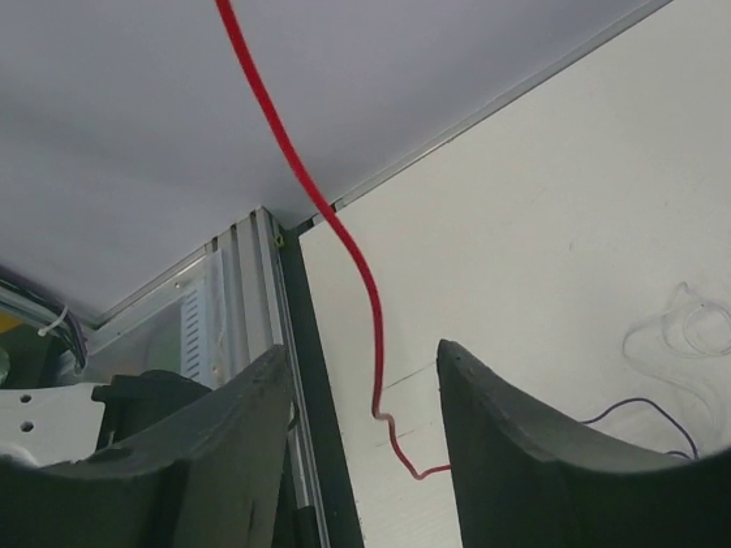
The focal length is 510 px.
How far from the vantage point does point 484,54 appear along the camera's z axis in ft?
1.708

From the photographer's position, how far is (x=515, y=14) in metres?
0.498

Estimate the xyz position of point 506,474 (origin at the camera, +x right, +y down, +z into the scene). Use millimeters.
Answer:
(22, 31, 77)

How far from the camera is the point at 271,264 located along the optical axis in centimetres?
53.8

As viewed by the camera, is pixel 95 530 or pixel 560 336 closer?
pixel 95 530

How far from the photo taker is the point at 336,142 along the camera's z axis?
558mm

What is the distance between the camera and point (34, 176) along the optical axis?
50.4cm

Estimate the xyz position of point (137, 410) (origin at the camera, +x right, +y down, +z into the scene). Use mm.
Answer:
(-136, 82, 300)

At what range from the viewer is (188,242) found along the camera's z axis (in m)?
0.613

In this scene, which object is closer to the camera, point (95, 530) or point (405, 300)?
point (95, 530)

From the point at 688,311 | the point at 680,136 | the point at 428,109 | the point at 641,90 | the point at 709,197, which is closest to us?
the point at 688,311

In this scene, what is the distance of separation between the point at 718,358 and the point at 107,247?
1.939 ft

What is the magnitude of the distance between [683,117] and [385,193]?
0.835ft

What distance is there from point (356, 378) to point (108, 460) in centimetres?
34.7

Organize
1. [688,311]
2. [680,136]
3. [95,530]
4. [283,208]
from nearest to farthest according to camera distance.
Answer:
[95,530] < [688,311] < [680,136] < [283,208]

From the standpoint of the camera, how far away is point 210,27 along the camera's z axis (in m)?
0.445

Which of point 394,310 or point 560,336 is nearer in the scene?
point 560,336

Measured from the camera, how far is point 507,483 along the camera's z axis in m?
0.076

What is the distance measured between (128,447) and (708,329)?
12.78 inches

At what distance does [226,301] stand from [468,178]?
0.278 metres

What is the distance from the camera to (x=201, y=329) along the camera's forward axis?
1.766ft

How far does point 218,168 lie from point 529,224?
13.04 inches

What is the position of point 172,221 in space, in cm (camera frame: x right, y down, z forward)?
(-22.1, -5.9, 58.5)
